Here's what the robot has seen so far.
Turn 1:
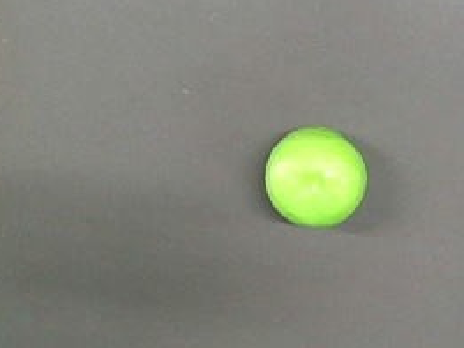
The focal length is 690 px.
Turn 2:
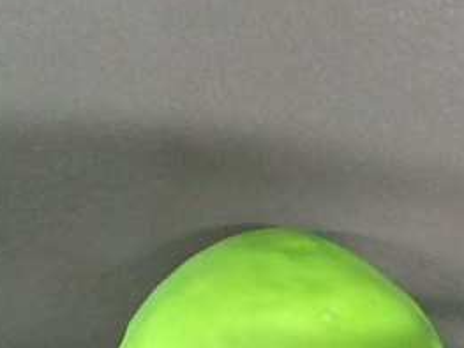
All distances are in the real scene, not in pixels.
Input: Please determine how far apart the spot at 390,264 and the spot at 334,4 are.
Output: 7.1cm.
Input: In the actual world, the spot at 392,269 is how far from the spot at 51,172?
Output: 9.5cm.
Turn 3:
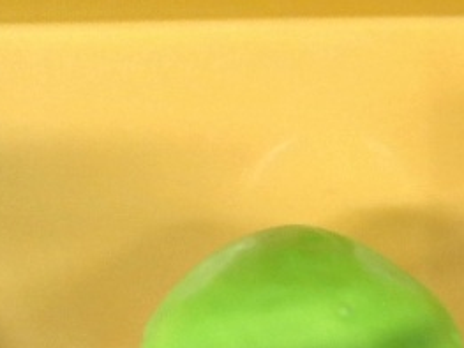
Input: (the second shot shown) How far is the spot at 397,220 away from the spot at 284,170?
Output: 3.3cm.
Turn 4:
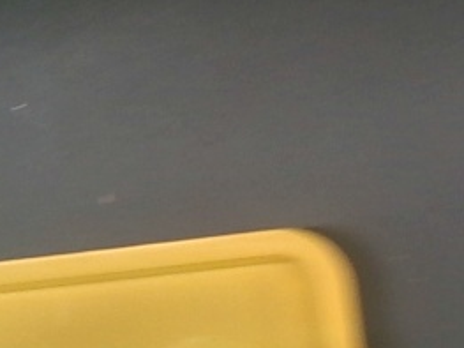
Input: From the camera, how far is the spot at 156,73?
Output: 41.7cm.
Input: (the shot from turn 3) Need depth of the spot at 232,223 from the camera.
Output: 21.7cm.
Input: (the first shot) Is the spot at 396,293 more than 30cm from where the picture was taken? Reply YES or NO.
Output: YES.
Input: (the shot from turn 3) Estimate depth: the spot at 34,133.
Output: 22.1cm.
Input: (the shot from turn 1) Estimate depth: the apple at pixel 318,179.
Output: 49.0cm.
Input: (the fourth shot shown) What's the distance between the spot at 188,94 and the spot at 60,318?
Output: 16.0cm.
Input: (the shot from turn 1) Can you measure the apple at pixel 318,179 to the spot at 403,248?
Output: 12.3cm.
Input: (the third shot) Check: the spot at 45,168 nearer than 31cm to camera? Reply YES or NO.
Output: YES.
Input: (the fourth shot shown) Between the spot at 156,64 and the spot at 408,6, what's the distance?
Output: 15.3cm.
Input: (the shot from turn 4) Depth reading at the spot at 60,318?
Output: 44.2cm.
